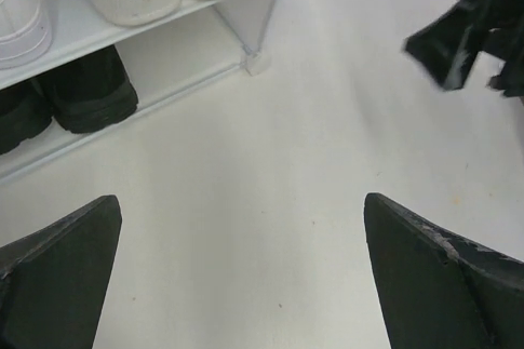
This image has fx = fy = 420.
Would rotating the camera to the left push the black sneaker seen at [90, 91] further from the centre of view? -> no
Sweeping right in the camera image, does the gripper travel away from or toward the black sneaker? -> away from
